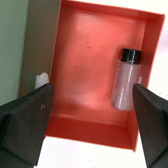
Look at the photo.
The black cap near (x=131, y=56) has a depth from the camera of 23.0cm.
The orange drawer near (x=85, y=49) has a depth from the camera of 25.8cm.
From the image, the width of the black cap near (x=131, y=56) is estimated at 1.9cm.
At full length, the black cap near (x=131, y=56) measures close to 2.7cm.
